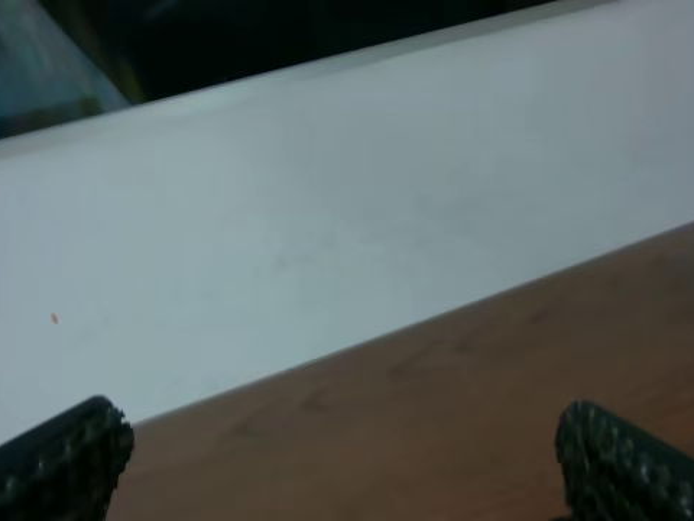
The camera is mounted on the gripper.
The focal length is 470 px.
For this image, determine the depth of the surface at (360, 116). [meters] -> 0.593
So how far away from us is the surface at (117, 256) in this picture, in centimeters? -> 55.8
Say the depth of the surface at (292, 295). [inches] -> 24.4
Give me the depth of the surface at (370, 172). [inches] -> 24.1
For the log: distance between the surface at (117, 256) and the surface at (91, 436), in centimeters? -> 52.5
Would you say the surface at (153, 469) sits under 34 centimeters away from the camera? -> no
